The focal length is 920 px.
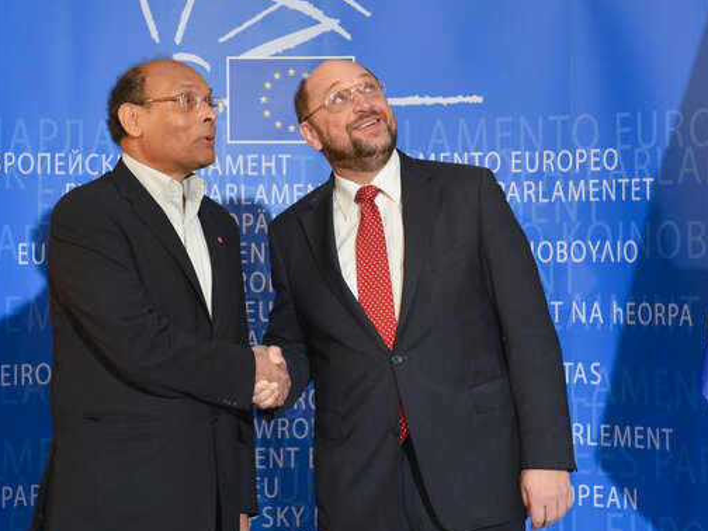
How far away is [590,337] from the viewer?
3477 millimetres

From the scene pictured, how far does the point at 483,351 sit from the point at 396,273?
0.95ft

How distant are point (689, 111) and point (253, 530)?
2.25 m

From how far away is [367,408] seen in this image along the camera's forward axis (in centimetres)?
223

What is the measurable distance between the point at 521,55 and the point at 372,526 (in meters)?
1.99

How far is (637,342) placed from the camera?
344 centimetres

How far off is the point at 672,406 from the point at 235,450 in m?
1.83

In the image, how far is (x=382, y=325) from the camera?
7.46ft

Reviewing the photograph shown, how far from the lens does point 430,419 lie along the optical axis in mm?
2184

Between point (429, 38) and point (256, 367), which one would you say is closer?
point (256, 367)

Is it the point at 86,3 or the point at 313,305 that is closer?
the point at 313,305

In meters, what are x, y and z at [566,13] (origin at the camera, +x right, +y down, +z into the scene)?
(0.79, -0.93, 3.49)

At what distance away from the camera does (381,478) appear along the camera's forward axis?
2.20 m

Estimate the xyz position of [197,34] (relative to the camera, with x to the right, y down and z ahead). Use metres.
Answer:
(-0.60, -0.88, 3.47)

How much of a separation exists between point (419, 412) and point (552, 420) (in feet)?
1.00

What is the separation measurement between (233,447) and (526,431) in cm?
71

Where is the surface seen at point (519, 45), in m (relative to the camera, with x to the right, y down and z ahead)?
(0.61, -0.82, 3.50)

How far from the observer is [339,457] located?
227 centimetres

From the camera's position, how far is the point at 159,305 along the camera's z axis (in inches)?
86.1

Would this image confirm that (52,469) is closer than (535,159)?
Yes

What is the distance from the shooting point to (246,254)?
3537mm
